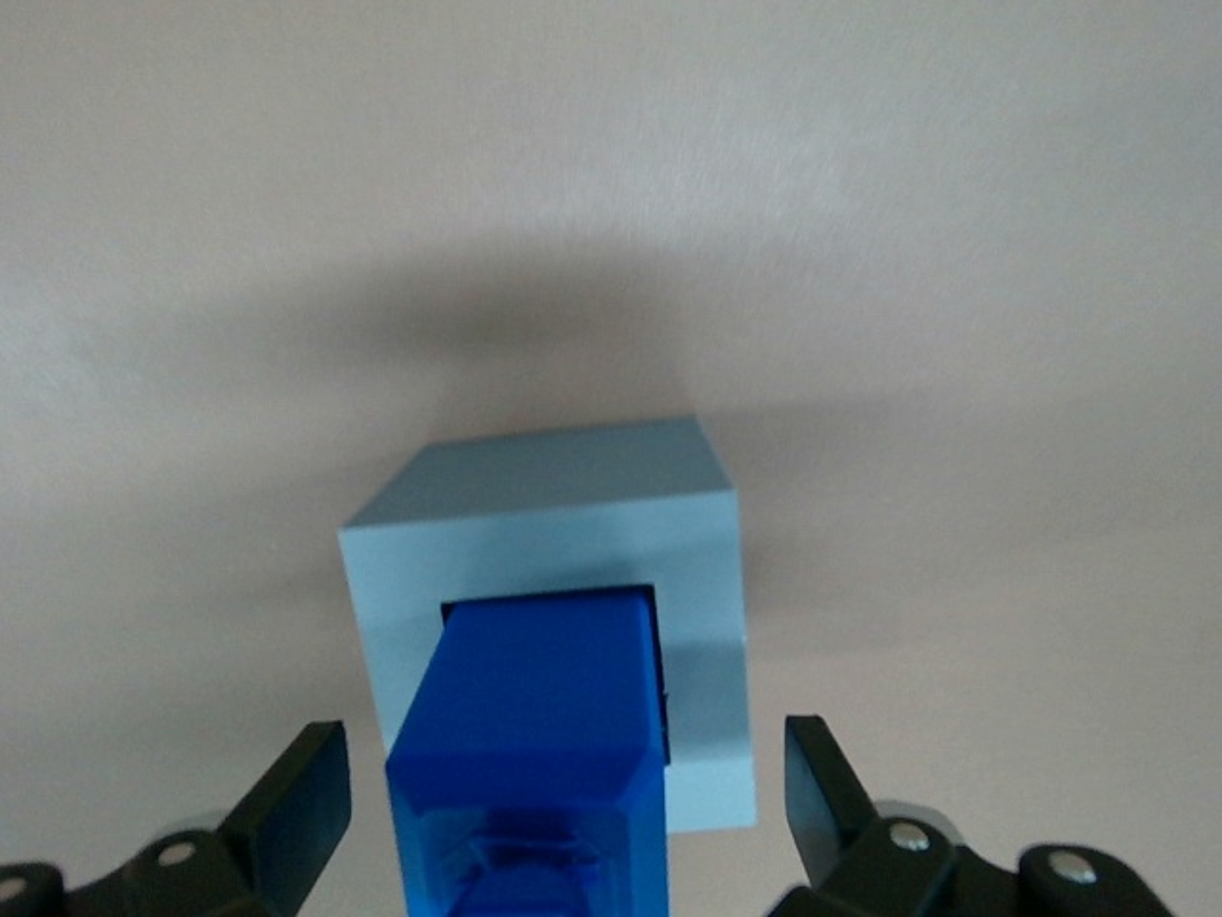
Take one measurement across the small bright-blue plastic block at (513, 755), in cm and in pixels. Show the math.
Actual size ≈ 4.5 cm
Opposite edges: (388, 758), (663, 752)
Size in the image = √((663 - 388)² + (758 - 752)²) = 275 px
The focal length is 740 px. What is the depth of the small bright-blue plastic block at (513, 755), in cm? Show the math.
Distance = focal length · actual size / size in the image = 740 · 4.5 / 275 = 12.1 cm
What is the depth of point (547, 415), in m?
0.240
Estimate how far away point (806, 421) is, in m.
0.241
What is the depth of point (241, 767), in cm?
27.3
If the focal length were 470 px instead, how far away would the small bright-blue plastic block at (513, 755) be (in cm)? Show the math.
Distance = focal length · actual size / size in the image = 470 · 4.5 / 275 = 7.7 cm
